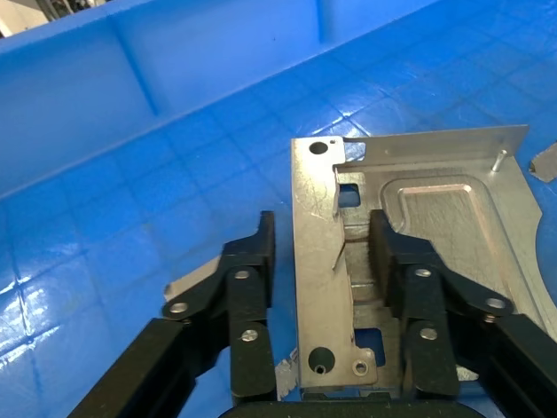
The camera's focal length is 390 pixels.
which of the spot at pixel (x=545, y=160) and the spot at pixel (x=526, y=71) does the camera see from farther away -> spot at pixel (x=526, y=71)
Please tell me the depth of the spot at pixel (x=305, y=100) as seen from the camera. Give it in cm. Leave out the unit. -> 23.5
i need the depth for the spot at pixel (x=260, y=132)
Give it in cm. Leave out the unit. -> 22.4
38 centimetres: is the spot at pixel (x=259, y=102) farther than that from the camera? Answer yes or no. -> No
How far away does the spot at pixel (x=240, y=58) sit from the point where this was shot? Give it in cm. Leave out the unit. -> 23.5
